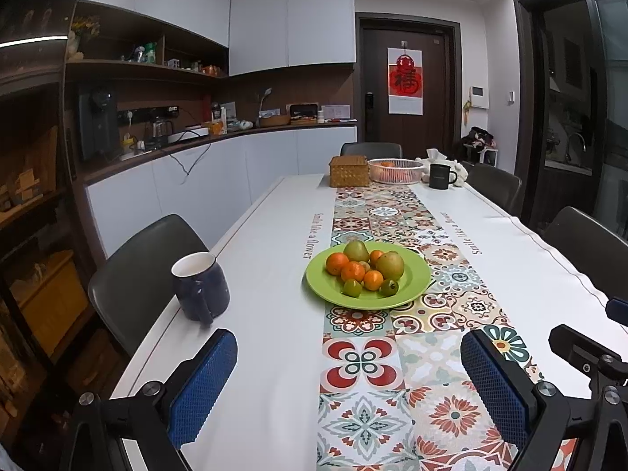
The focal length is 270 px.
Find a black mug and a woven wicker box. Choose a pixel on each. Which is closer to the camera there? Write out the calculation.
Black mug: at (197, 275), depth ≈ 35.1 cm
Woven wicker box: at (348, 171), depth ≈ 104.3 cm
Compare the depths: 35.1 < 104.3
Closer: black mug
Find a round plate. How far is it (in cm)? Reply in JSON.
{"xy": [414, 281], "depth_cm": 45.2}
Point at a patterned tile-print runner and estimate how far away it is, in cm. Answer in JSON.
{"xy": [412, 449], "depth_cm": 21.3}
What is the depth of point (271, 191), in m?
1.06
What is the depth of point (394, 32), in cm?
189.7
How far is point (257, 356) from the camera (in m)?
0.33
